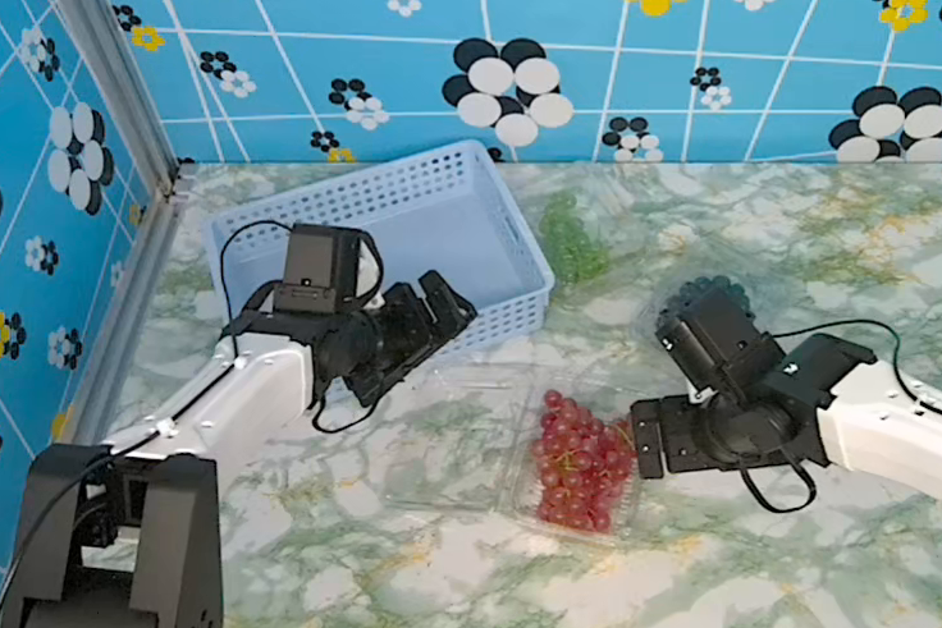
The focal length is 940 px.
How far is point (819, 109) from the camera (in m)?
1.20
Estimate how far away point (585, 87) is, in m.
1.18
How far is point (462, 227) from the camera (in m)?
1.17
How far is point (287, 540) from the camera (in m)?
0.92
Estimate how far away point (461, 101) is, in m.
1.20
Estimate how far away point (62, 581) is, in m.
0.47
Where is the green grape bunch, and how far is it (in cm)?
(570, 246), 112.6 cm
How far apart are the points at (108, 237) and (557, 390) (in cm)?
61.2
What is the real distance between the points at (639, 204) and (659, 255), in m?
0.09
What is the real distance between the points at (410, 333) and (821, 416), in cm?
38.2
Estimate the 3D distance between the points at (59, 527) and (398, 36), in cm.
73.6
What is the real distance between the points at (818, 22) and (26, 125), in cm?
89.6
